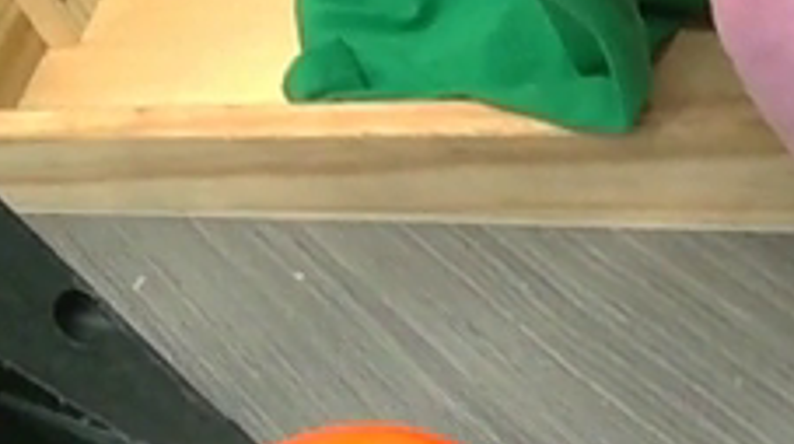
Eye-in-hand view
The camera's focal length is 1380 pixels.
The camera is 39.5 cm above the table.
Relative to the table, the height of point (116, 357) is 24.5 cm.
